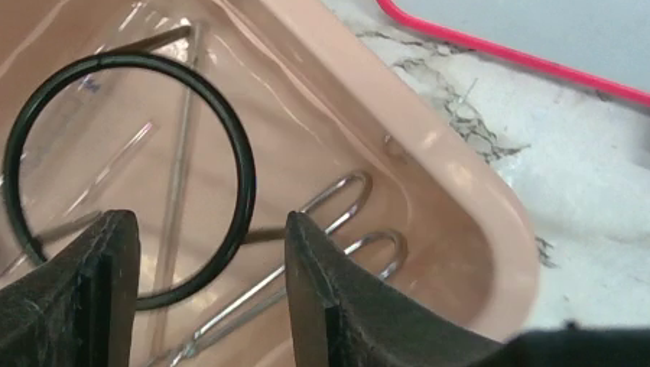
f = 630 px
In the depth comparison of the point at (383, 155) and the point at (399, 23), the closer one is the point at (383, 155).
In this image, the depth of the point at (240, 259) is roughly 316 millimetres.
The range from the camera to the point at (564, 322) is 322 millimetres.
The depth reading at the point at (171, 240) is 315 millimetres.
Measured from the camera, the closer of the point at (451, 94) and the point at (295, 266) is the point at (295, 266).
